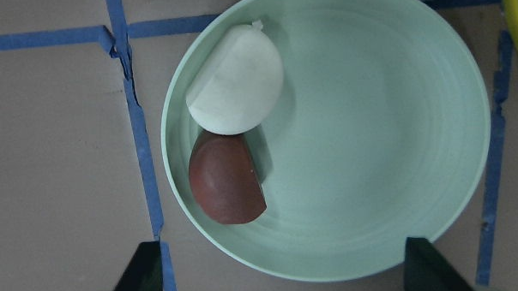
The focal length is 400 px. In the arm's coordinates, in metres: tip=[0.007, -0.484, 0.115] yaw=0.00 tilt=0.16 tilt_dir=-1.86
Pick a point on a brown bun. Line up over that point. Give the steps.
Brown bun: at (225, 180)
Where the gripper would land: (276, 147)
Gap right in the image ≈ -0.031 m
Gap up in the image ≈ -0.005 m
Image right, in the arm's axes = (cos(yaw), sin(yaw)) = (cos(0.00), sin(0.00)) = (1.000, 0.000)
Image up, in the arm's axes = (-sin(yaw), cos(yaw)) = (0.000, 1.000)
Move = gap right × image right + gap up × image up = -0.031 × (1.000, 0.000) + (-0.005) × (0.000, 1.000) = (-0.031, -0.005) m
New position = tip + move = (0.007, -0.484) + (-0.031, -0.005) = (-0.024, -0.489) m
Distance to move = √((-0.031)² + (-0.005)²) = 0.031 m
Lined up before the move (within 0.02 m)? 0.031 ≥ 0.02, so no
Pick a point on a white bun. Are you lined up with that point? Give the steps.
White bun: at (235, 86)
Where the gripper would land: (276, 147)
Gap right in the image ≈ -0.023 m
Gap up in the image ≈ 0.052 m
Image right, in the arm's axes = (cos(yaw), sin(yaw)) = (cos(0.00), sin(0.00)) = (1.000, 0.000)
Image up, in the arm's axes = (-sin(yaw), cos(yaw)) = (0.000, 1.000)
Move = gap right × image right + gap up × image up = -0.023 × (1.000, 0.000) + 0.052 × (0.000, 1.000) = (-0.023, 0.052) m
New position = tip + move = (0.007, -0.484) + (-0.023, 0.052) = (-0.016, -0.432) m
Distance to move = √((-0.023)² + 0.052²) = 0.057 m
Lined up (within 0.02 m)? 0.057 ≥ 0.02, so no
